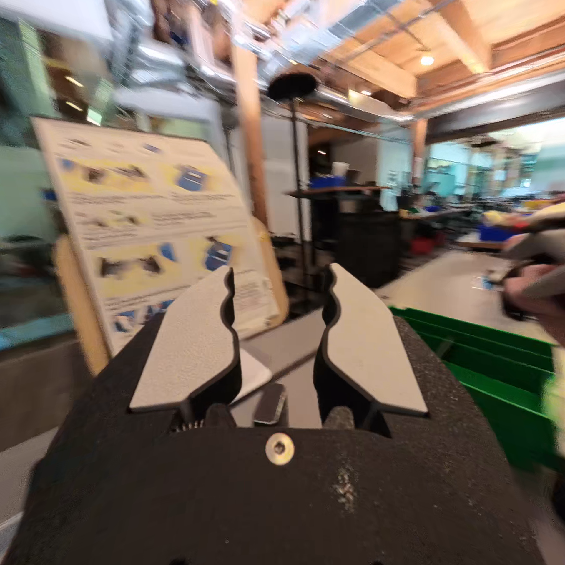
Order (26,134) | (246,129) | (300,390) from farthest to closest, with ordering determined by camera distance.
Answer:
(26,134)
(246,129)
(300,390)

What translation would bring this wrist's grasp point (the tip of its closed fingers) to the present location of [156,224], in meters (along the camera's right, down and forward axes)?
(-0.201, -0.085, 0.238)

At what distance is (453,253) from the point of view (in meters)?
1.617

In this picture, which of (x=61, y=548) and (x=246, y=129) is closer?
(x=61, y=548)

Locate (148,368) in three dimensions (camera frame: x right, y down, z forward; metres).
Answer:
(-0.039, 0.025, 0.069)

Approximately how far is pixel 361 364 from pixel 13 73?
5066 mm

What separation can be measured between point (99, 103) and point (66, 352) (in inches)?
132.12

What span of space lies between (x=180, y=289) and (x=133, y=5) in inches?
110.35

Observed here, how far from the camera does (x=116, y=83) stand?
2.755 meters

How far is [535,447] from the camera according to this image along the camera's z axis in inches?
11.56

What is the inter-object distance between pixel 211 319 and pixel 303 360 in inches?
20.19

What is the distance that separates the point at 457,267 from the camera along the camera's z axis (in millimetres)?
1305

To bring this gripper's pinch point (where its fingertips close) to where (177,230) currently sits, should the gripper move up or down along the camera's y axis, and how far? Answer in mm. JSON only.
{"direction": "up", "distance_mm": 79}

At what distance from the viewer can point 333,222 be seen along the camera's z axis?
3.161 m

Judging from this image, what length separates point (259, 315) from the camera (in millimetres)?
461

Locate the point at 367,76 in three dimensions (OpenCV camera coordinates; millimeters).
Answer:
(1484, -3584, 4115)

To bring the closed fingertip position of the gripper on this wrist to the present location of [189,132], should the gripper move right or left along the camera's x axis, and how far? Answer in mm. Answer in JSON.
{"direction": "left", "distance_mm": 1554}

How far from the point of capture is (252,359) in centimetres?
57.7

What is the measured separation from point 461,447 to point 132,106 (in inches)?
171.14

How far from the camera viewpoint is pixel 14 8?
5.173ft

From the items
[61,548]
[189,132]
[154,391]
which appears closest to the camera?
[61,548]

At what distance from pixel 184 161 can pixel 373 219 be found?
149.4 cm

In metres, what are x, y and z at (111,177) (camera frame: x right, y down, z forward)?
(-0.264, -0.161, 0.366)

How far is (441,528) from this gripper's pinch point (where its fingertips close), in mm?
119

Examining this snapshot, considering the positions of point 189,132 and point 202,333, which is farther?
point 189,132

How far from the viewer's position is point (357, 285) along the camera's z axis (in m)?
0.108

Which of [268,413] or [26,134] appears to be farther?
[26,134]
